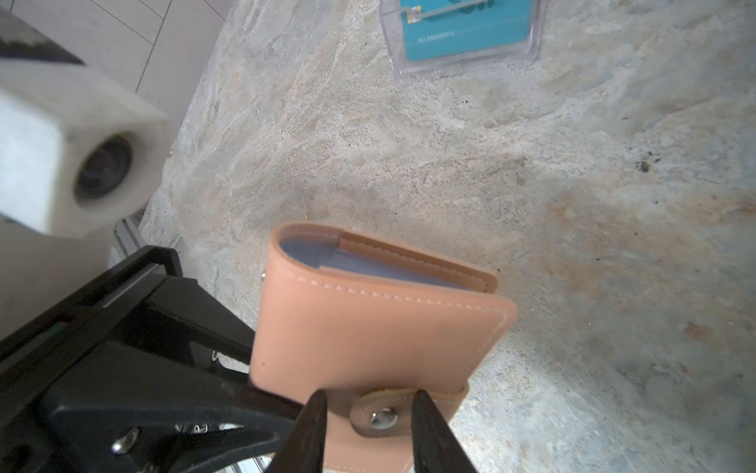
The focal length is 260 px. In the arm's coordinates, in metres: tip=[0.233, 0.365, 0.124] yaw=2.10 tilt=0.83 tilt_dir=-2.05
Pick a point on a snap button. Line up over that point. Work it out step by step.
Snap button: at (382, 418)
Where the gripper would land: (361, 407)
Offset right in the picture ≈ 0.007 m
Offset up in the picture ≈ -0.003 m
Picture right, in the arm's axes = (cos(yaw), sin(yaw)) = (cos(2.10), sin(2.10)) = (-0.505, 0.863)
Picture up, in the arm's axes = (-sin(yaw), cos(yaw)) = (-0.863, -0.505)
Move = offset right * picture right + offset up * picture up = 0.007 * (-0.505, 0.863) + (-0.003) * (-0.863, -0.505) = (-0.001, 0.008) m
New position = tip + move = (0.233, 0.365) + (-0.001, 0.008) = (0.232, 0.373) m
Distance to move = sqrt((-0.001)^2 + 0.008^2) = 0.008 m
Lined up before moving (within 0.02 m)? 0.008 < 0.02, so yes
